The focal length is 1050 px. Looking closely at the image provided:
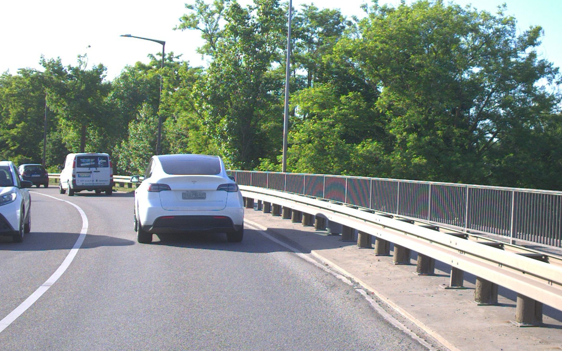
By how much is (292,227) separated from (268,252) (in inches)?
183

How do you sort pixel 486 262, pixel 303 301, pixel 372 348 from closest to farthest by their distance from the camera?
pixel 372 348 < pixel 486 262 < pixel 303 301

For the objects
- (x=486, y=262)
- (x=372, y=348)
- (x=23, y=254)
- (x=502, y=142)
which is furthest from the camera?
(x=502, y=142)

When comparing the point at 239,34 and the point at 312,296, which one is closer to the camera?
the point at 312,296

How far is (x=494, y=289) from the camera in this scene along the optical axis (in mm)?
10344

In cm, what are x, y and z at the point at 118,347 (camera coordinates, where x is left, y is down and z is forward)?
(133, 140, 862)

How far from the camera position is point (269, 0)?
45883 mm

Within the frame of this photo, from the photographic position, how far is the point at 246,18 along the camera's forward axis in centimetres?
4546

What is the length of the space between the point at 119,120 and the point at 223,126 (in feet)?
65.2

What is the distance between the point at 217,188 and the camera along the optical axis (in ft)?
59.4

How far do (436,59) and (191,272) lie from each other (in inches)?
997

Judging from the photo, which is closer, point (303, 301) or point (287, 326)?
point (287, 326)

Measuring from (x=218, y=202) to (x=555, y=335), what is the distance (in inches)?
391

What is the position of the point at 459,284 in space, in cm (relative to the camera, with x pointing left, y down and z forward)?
(-200, 122, 1180)

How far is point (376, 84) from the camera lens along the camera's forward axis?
152 feet

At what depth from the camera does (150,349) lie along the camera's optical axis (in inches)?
336

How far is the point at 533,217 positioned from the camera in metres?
17.3

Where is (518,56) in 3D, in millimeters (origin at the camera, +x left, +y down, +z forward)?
(-9292, -4644, 41156)

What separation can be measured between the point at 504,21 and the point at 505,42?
2267 mm

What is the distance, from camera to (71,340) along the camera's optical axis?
8.95m

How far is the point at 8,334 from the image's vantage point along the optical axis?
364 inches

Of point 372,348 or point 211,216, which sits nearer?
point 372,348

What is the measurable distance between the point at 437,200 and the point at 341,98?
1864cm
